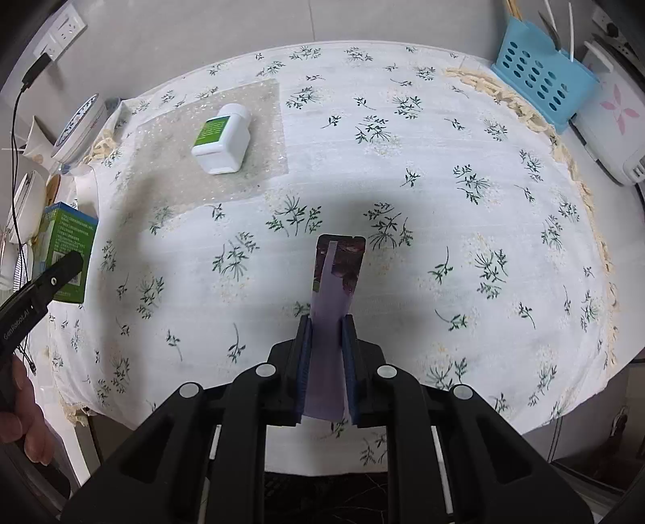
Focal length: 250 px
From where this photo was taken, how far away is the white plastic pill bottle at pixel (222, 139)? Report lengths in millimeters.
178 millimeters.
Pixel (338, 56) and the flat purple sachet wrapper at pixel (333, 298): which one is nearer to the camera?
That would be the flat purple sachet wrapper at pixel (333, 298).
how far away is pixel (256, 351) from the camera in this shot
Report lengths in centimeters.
It's 17.8 centimeters away.
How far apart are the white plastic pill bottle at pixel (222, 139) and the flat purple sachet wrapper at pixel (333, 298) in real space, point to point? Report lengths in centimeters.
Around 16.2 centimeters.
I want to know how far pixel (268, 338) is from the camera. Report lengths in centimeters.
It's about 18.0 centimeters away.
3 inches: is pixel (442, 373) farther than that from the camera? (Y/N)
Y.
